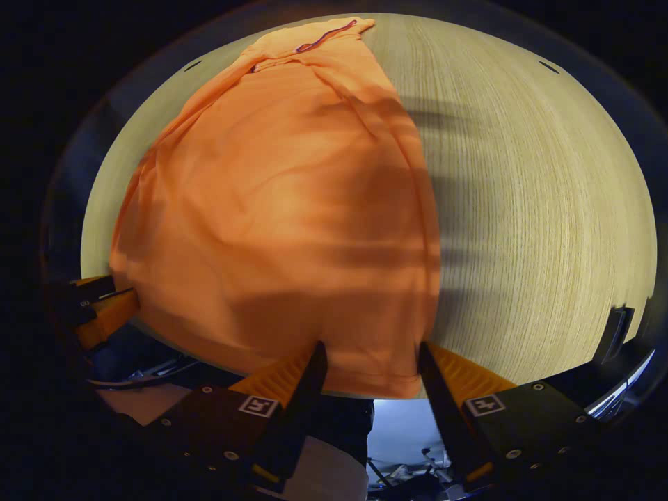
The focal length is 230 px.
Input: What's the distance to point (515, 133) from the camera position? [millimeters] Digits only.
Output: 119
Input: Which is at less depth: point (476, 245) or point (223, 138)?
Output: point (476, 245)
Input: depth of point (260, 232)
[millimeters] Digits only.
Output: 148
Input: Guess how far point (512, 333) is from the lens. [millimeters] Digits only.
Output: 115
